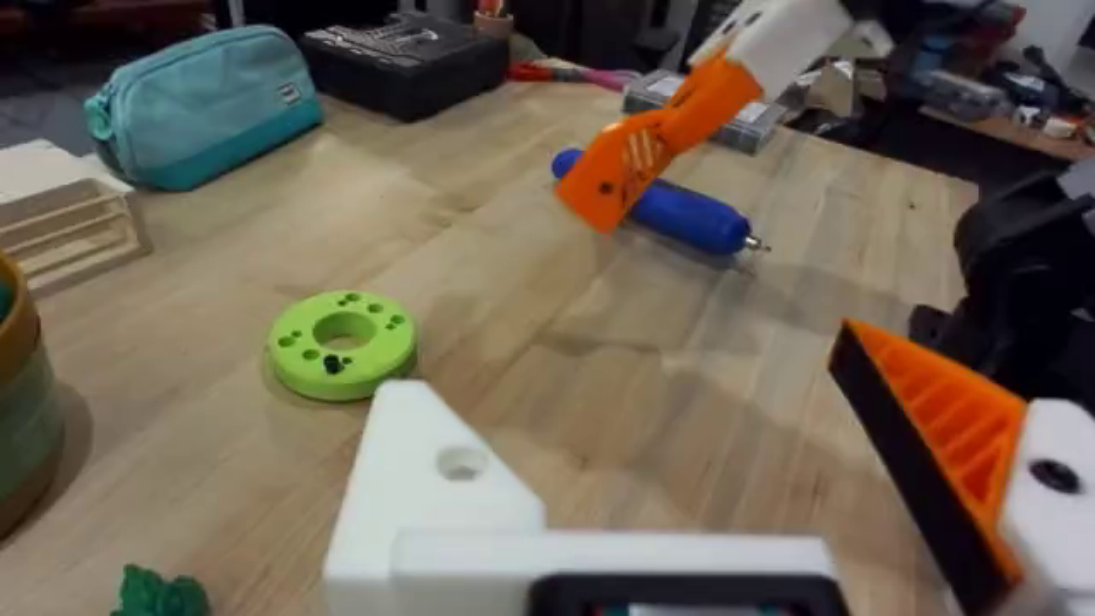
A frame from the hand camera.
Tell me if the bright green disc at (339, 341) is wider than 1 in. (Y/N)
Y
